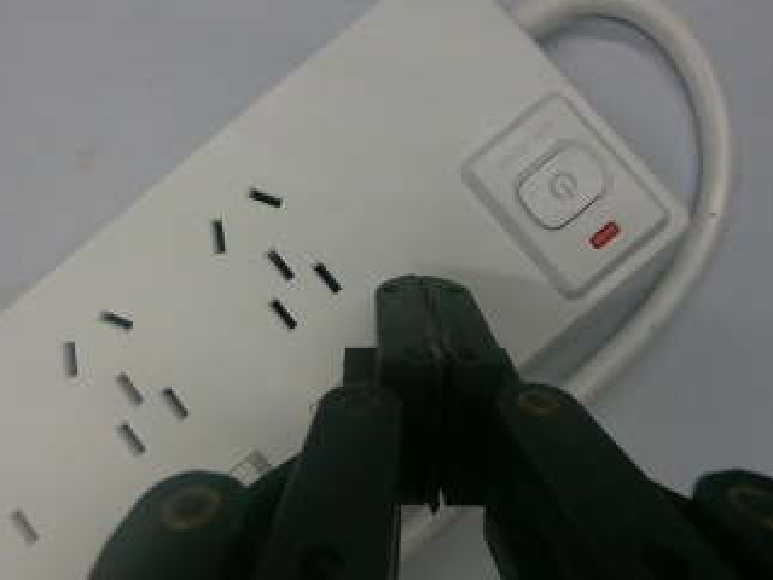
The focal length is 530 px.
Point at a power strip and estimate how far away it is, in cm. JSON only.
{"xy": [426, 160], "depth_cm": 11.7}
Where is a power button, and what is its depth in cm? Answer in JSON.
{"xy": [561, 187], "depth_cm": 11.2}
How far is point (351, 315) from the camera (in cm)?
11.6
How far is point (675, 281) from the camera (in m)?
0.13
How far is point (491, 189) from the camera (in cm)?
11.3
